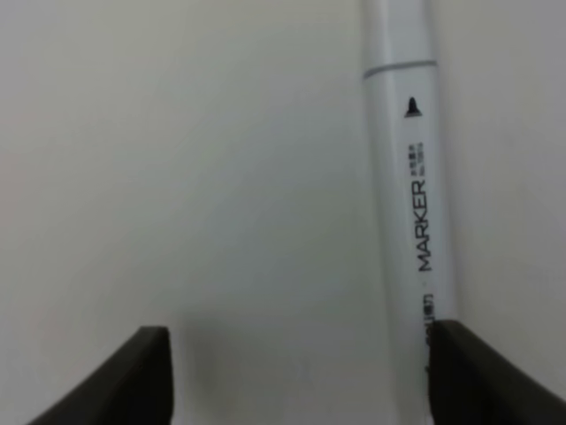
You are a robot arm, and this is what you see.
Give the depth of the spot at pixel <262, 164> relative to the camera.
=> about 5in
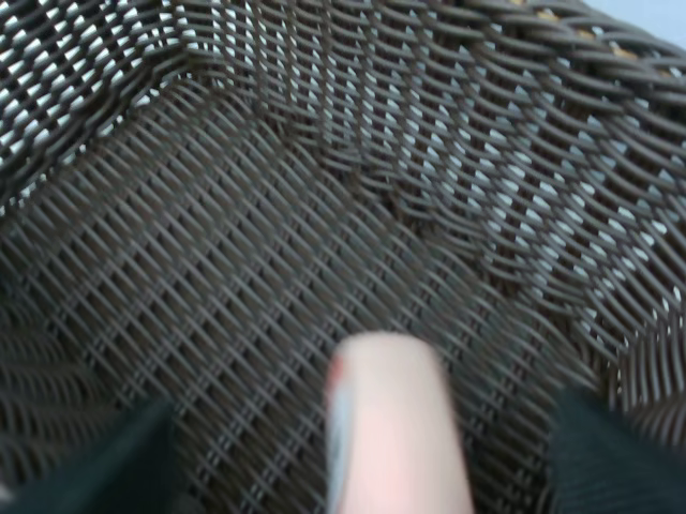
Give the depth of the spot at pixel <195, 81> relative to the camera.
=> about 14in
